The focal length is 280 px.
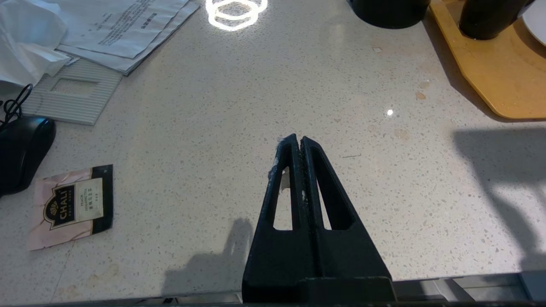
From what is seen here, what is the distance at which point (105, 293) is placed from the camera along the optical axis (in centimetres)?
29.2

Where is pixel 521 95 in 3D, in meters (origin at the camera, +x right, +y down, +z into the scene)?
(0.365, -0.089, 0.399)

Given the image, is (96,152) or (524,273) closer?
(524,273)

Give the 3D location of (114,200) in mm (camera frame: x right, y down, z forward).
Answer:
(-197, 54, 341)

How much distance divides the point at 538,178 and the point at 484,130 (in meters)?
0.09

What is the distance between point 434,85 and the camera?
422mm

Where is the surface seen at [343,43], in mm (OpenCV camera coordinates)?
(121, -193, 470)

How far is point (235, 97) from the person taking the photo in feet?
1.36

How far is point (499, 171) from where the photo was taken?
35.3cm

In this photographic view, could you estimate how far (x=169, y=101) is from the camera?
0.41 meters

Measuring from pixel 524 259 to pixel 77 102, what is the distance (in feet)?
2.01

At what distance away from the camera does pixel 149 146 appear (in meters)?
0.38

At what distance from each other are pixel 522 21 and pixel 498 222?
382mm

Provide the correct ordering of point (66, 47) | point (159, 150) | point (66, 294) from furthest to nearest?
1. point (66, 47)
2. point (159, 150)
3. point (66, 294)

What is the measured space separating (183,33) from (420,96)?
16.12 inches

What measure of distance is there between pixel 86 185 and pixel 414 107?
46.1 cm

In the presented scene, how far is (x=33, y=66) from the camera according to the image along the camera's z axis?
43.2 centimetres

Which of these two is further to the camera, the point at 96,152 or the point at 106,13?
the point at 106,13

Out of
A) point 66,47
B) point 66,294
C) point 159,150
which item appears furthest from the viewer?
point 66,47

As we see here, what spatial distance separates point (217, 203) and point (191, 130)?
0.380 feet

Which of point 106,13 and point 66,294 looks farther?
point 106,13

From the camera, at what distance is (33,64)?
1.424ft

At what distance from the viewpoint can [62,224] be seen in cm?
32.8
